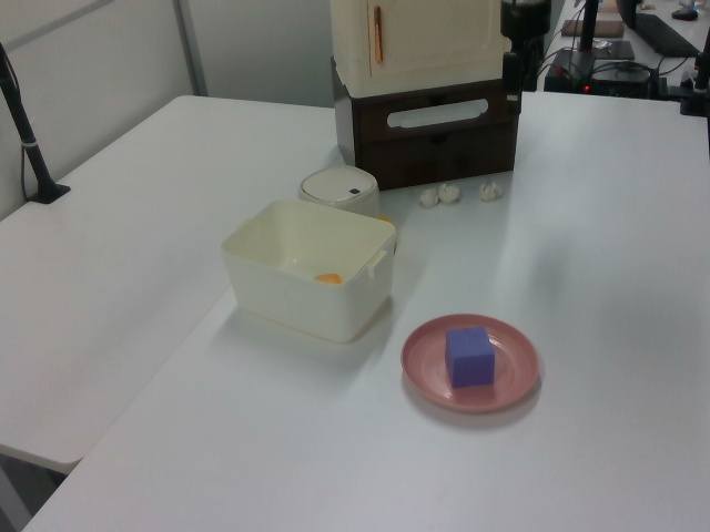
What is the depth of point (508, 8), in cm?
102.1
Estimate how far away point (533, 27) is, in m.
1.013
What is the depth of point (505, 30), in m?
1.036
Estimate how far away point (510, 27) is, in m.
1.024
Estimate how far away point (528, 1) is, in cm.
98.5
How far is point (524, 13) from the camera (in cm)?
100.3
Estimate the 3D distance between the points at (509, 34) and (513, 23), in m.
0.018
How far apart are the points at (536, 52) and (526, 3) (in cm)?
9.7
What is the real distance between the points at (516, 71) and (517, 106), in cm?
6.8
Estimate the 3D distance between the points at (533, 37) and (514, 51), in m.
0.034
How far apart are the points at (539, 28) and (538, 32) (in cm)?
0.7
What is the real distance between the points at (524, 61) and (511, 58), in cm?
3.9
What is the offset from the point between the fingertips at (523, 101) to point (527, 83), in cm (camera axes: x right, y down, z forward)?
1.3, -3.6, 2.4
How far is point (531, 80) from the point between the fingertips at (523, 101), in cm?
4.7
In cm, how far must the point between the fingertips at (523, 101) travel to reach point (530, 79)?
4.8
